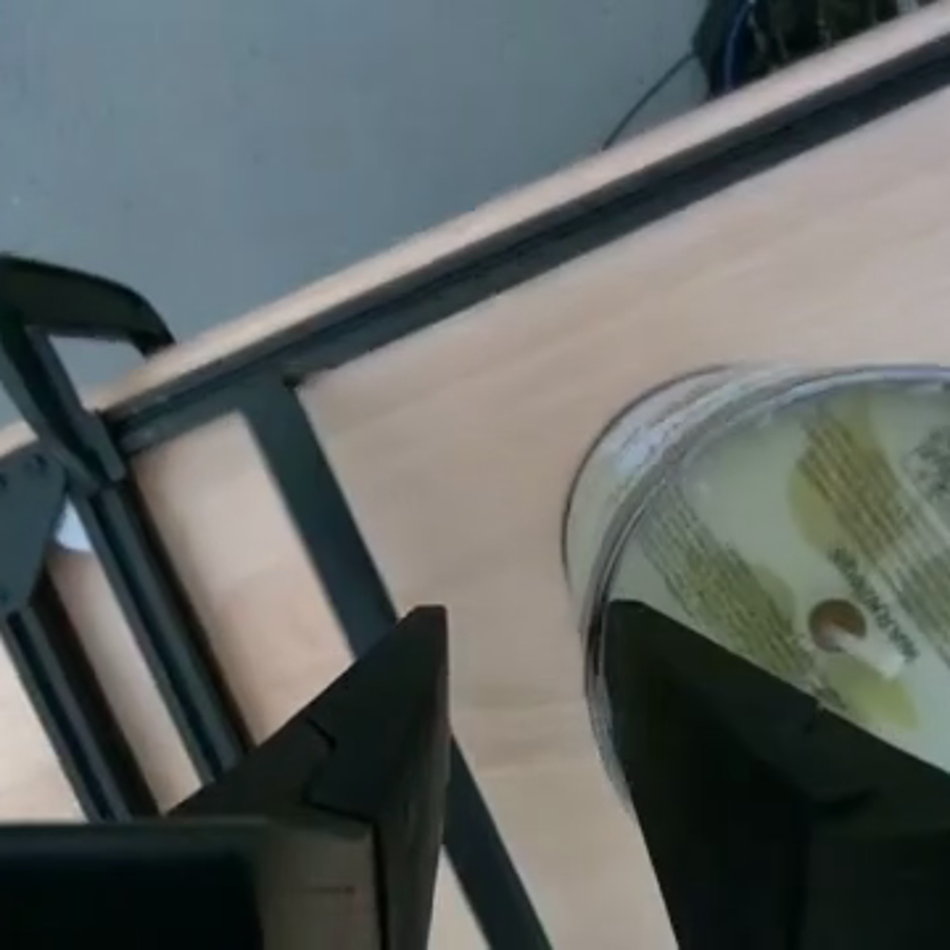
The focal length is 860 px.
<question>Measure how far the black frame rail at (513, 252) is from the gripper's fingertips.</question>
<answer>106 mm</answer>
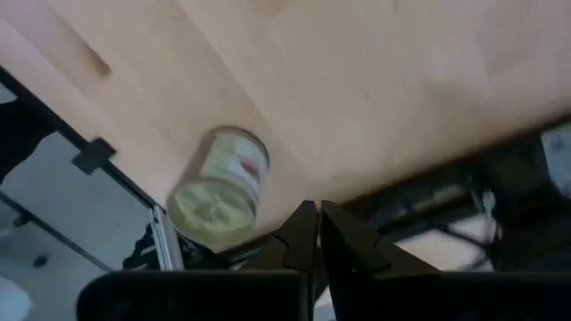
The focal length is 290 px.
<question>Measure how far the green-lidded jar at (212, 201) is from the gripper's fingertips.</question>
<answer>146 mm</answer>
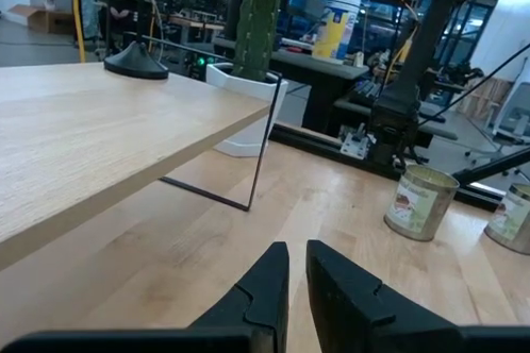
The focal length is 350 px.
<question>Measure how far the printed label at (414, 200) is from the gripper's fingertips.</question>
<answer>417 mm</answer>
